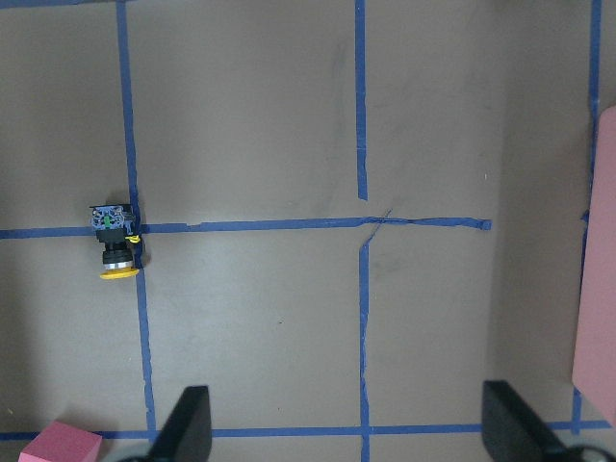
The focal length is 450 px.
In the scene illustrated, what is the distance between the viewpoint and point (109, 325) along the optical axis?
1.620ft

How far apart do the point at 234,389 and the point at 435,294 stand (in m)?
0.246

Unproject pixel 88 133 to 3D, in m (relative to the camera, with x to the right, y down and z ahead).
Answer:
(-0.232, -0.104, 0.467)

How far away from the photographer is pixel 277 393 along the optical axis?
49.8cm

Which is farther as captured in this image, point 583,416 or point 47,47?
point 583,416

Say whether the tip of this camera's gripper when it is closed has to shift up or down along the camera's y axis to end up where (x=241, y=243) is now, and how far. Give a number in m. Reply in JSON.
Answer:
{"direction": "up", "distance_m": 0.047}

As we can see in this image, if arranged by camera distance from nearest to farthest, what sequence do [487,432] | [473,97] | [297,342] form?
[487,432]
[473,97]
[297,342]

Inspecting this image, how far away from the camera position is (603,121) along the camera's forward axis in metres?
0.446

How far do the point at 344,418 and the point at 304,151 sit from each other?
298mm

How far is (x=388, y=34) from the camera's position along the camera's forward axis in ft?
1.469

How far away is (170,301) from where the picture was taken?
0.489m

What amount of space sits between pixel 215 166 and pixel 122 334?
0.701 feet

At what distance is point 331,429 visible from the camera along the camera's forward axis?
1.647 feet

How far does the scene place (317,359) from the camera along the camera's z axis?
19.39 inches

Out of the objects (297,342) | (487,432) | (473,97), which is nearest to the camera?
(487,432)

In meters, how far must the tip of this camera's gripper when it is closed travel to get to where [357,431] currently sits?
0.382

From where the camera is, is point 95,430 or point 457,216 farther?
point 95,430

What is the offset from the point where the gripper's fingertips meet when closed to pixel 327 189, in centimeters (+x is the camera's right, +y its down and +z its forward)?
(0.7, -10.3, 30.9)

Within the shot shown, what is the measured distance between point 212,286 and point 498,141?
1.104ft

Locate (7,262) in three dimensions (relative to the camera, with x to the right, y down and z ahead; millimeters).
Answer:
(-331, 33, 487)

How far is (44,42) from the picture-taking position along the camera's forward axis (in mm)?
456

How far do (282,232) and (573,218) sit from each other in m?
0.306

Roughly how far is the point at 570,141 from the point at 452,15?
0.175 m

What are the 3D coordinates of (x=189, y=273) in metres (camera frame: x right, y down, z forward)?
(-0.130, 0.045, 0.484)

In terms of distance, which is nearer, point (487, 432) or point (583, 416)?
point (487, 432)

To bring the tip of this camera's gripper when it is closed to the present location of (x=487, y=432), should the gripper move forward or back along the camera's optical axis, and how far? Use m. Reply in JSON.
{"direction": "back", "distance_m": 0.019}

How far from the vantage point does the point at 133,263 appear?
47.6 centimetres
